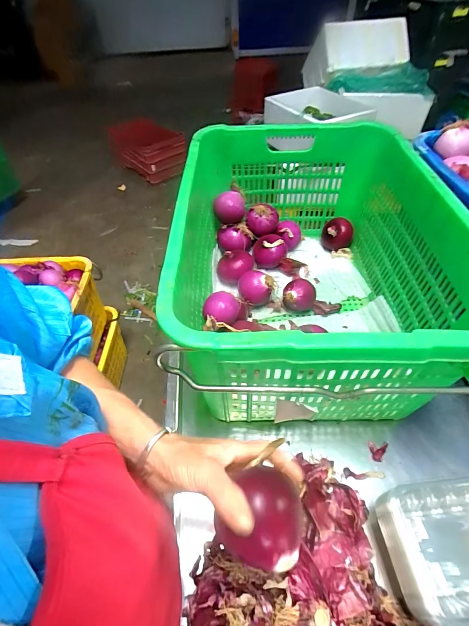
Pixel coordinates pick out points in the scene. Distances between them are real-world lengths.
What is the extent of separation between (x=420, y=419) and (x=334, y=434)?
6.06 inches

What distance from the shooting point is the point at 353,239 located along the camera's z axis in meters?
0.777

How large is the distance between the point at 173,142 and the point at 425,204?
1941mm

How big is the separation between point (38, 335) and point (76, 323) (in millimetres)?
69

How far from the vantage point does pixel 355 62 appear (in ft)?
5.735

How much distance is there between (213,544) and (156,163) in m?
2.363

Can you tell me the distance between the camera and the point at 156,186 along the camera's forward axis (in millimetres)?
2399

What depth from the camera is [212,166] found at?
70.6 centimetres

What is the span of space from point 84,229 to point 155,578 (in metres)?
2.265

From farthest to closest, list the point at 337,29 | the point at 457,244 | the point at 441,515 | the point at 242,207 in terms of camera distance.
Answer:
the point at 337,29
the point at 242,207
the point at 457,244
the point at 441,515

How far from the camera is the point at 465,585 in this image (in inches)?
13.90

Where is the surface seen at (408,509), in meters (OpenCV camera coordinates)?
(0.224, 0.253, 0.398)

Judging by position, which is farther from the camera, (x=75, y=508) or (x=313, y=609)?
(x=313, y=609)

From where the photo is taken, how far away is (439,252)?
478 millimetres

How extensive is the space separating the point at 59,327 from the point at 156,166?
226.2 centimetres

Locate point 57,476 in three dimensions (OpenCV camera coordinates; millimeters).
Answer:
(-112, 104, 196)

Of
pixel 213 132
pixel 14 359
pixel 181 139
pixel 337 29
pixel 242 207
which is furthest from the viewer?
pixel 181 139

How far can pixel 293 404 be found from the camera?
392 millimetres

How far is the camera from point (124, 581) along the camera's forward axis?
20.7cm

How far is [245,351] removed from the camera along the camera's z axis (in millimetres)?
310

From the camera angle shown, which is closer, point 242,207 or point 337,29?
point 242,207

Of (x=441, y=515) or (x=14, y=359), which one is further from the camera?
(x=441, y=515)

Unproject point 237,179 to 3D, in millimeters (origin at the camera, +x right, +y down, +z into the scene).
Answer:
(8, -322, 742)
